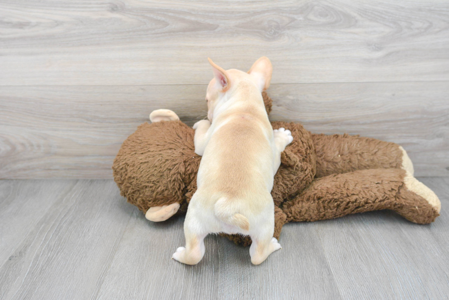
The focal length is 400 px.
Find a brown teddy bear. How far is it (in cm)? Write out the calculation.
Position in the image: (295, 183)
Opposite edges: (114, 163), (437, 197)
Span in the image = √((437 − 114)² + (197 − 163)²) = 325 px
Physical span ≈ 60.3 cm
Depth = focal length × physical span / span in the image = 400 × 60.3 / 325 = 74.2 cm
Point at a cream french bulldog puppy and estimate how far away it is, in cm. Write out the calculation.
Position in the image: (234, 165)
Opposite edges: (198, 262), (260, 58)
Span in the image = √((260 − 198)² + (262 − 58)²) = 213 px
Physical span ≈ 33.1 cm
Depth = focal length × physical span / span in the image = 400 × 33.1 / 213 = 62.2 cm
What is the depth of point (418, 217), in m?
0.727
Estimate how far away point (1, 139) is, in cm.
85.9
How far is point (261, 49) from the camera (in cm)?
77.3
